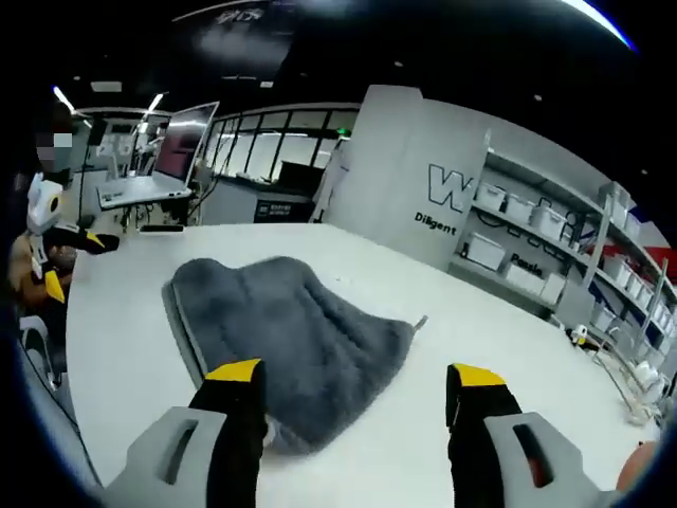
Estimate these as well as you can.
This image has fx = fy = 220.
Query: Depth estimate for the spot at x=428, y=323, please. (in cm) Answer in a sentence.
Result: Relative to the camera, the spot at x=428, y=323 sits at a depth of 47 cm.
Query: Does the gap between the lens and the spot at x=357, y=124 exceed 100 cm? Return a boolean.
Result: true
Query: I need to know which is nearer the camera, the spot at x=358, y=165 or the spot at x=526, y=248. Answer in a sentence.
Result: Between the spot at x=358, y=165 and the spot at x=526, y=248, the one more in the foreground is the spot at x=526, y=248.
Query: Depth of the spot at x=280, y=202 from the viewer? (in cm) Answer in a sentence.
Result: The photo places the spot at x=280, y=202 at a depth of 238 cm.
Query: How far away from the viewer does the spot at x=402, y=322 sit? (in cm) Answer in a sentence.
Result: Along the camera's viewing axis, the spot at x=402, y=322 is 38 cm out.
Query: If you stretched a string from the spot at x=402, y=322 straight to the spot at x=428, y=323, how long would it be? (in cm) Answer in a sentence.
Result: The distance of the spot at x=402, y=322 from the spot at x=428, y=323 is about 13 cm.
